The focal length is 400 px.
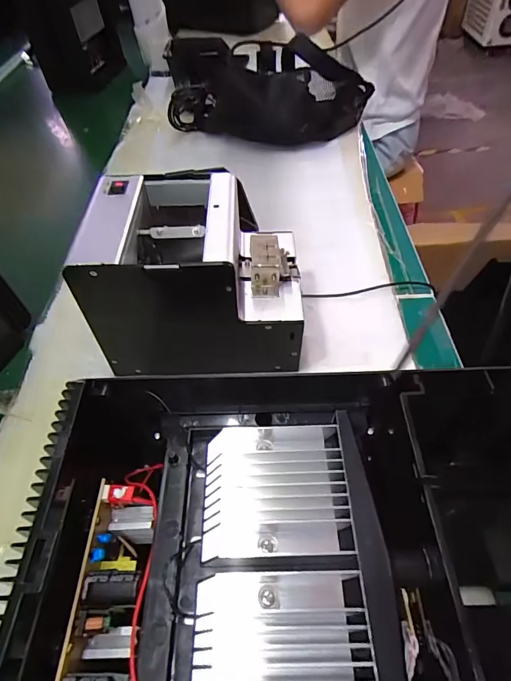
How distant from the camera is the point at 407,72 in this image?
1.02 meters

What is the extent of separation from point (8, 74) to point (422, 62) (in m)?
1.15

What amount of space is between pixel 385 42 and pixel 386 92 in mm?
126

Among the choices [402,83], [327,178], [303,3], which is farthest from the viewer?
[402,83]

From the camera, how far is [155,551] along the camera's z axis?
207mm

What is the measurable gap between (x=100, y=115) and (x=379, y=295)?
91.3 cm

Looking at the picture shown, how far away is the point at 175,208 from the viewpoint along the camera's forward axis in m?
0.38

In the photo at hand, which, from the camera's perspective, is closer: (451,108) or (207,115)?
(207,115)

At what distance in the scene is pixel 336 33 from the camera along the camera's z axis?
2.945 ft

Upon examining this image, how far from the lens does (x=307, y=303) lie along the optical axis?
1.463ft

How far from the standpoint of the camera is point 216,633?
0.628 feet

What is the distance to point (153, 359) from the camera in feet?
1.22

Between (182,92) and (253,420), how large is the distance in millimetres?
673

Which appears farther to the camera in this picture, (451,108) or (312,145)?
(451,108)

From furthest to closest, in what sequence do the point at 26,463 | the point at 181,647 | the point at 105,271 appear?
the point at 26,463
the point at 105,271
the point at 181,647

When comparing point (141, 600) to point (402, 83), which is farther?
point (402, 83)

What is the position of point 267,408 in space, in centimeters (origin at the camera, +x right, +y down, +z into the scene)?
(0.8, 4.4, 25.6)

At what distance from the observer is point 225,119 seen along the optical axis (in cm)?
68.3

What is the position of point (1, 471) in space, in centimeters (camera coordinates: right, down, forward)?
(-21.2, 10.9, 33.3)

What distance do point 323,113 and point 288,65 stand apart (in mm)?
90

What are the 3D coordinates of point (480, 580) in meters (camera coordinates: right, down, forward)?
(0.161, 0.172, 0.285)

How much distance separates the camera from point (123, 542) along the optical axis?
23.4 cm

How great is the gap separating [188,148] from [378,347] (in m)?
0.48
